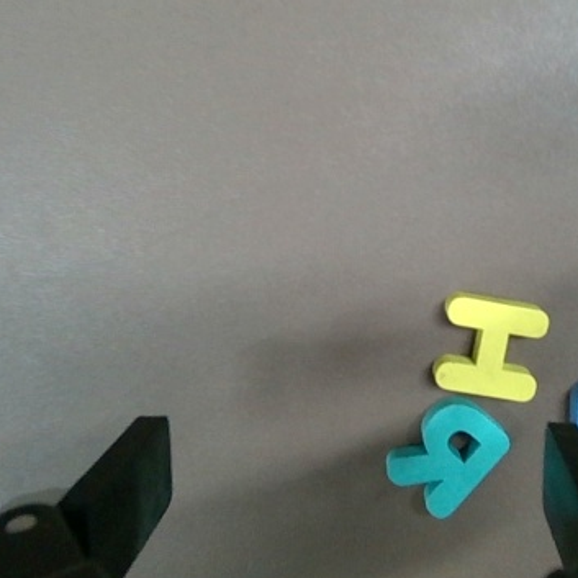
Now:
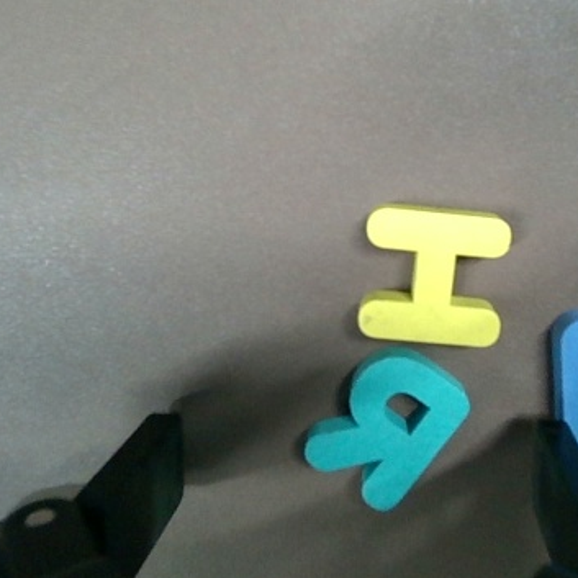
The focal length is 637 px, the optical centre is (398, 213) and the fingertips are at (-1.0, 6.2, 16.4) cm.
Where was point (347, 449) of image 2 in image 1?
[418, 470]
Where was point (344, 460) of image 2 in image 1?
[415, 479]
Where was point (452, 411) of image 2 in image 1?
[497, 447]
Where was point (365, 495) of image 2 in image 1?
[428, 505]
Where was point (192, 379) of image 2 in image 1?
[305, 409]
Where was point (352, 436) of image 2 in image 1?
[422, 461]
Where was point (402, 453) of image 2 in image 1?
[457, 476]
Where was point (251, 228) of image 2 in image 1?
[358, 303]
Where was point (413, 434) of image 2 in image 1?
[466, 462]
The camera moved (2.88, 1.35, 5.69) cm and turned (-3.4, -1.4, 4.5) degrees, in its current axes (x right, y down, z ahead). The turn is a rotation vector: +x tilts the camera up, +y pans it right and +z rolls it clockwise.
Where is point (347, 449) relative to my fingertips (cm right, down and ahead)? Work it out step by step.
Match in image 1: (418, 470)
Lens distortion: small
With the camera's turn undone = (418, 470) rotated by (3.4, 1.4, -4.5) degrees = (451, 424)
Shift in x = 451 - 347 = 104 px
Pixels from centre = 451 - 398 = 53 px
Depth = (focal length * move right - pixels from centre * move ahead) / shift = (637 * 2.88 - 53 * 5.69) / 104 = (1834.56 - 301.57) / 104 = 1532.99 / 104 = 14.7 cm
Right of the camera = (x - centre x) * depth / focal length = (347 - 398) * 14.7 / 637 = -1.2 cm
Down from the camera = (y - centre y) * depth / focal length = (449 - 213) * 14.7 / 637 = 5.4 cm
From the fingertips = (right, down, depth) - fingertips = (-1.2, 5.4, 14.7) - (-1.0, 6.2, 16.4) = (-0.2, -0.8, -1.7) cm
Is that point where the fingertips would close? yes
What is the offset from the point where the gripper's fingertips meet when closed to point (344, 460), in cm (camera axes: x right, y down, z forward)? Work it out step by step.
Match in image 1: (415, 479)
Lens distortion: small
With the camera's turn undone = (415, 479) rotated by (3.4, 1.4, -4.5) degrees = (449, 433)
Shift in x = 449 - 344 = 105 px
Pixels from centre = 449 - 398 = 51 px
Depth = (focal length * move right - pixels from centre * move ahead) / shift = (637 * 2.88 - 51 * 5.69) / 105 = (1834.56 - 290.19) / 105 = 1544.37 / 105 = 14.7 cm
Right of the camera = (x - centre x) * depth / focal length = (344 - 398) * 14.7 / 637 = -1.2 cm
Down from the camera = (y - centre y) * depth / focal length = (460 - 213) * 14.7 / 637 = 5.7 cm
From the fingertips = (right, down, depth) - fingertips = (-1.2, 5.7, 14.7) - (-1.0, 6.2, 16.4) = (-0.2, -0.5, -1.7) cm
Is that point where the fingertips would close? yes
